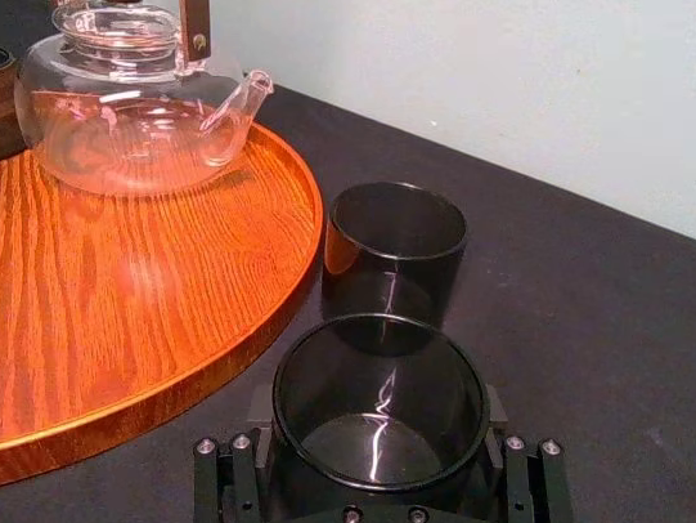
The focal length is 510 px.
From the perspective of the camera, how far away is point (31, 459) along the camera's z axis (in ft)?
0.582

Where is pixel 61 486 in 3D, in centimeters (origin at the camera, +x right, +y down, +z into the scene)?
(-10.1, 7.9, 18.1)

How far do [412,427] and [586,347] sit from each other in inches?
4.85

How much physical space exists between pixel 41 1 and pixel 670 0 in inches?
30.27

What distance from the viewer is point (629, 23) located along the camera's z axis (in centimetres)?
33.7

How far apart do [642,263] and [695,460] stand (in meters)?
0.152

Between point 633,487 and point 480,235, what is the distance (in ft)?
0.576

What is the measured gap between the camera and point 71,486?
0.181 metres

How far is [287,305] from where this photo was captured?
247 millimetres

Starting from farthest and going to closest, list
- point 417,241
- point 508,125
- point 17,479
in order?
point 508,125, point 417,241, point 17,479

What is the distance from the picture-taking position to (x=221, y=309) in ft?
0.833

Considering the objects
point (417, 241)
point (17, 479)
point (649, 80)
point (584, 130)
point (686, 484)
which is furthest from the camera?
point (584, 130)

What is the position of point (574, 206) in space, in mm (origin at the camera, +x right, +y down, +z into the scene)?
(173, -42, 381)

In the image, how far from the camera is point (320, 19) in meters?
0.473

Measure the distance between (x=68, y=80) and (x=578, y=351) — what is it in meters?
0.316

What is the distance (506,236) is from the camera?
1.115 ft

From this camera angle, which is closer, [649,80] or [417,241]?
[417,241]

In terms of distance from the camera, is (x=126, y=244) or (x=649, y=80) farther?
(x=649, y=80)

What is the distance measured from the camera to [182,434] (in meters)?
0.201

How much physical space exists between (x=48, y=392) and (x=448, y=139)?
1.194ft

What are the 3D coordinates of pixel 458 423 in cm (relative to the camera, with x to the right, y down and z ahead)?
(3.9, 5.6, 17.7)

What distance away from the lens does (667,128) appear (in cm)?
35.3
